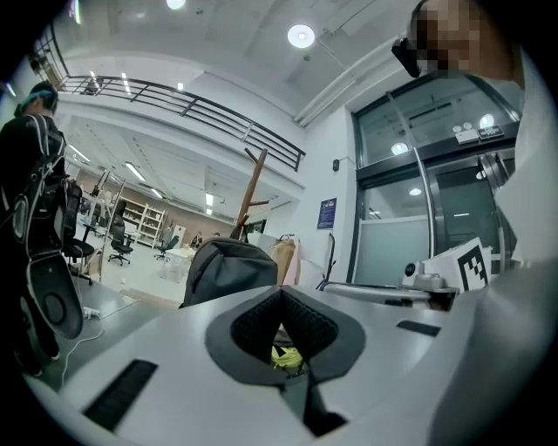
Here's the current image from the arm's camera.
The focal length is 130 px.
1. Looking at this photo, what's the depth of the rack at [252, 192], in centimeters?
about 59 centimeters
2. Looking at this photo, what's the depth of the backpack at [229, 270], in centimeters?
about 37 centimeters
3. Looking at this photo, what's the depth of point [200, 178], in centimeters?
about 297 centimeters
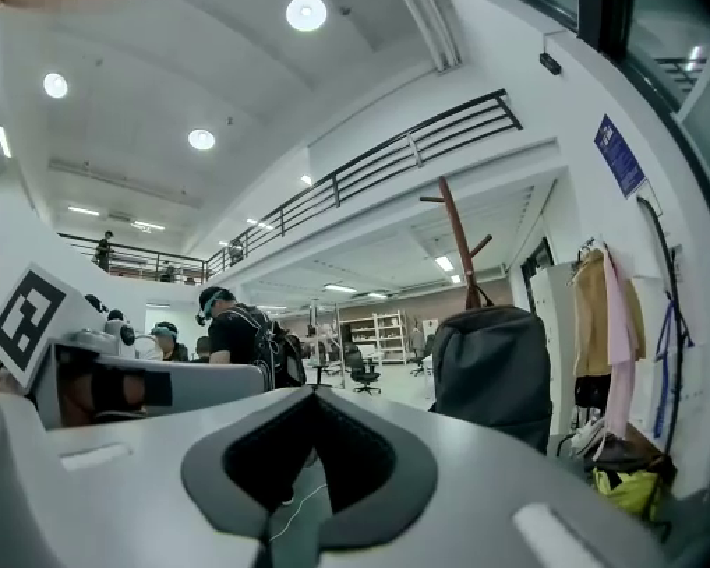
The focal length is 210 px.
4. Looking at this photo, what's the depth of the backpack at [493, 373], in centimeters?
about 45 centimeters
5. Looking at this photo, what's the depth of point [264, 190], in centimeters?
about 478 centimeters
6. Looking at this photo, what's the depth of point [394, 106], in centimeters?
about 293 centimeters
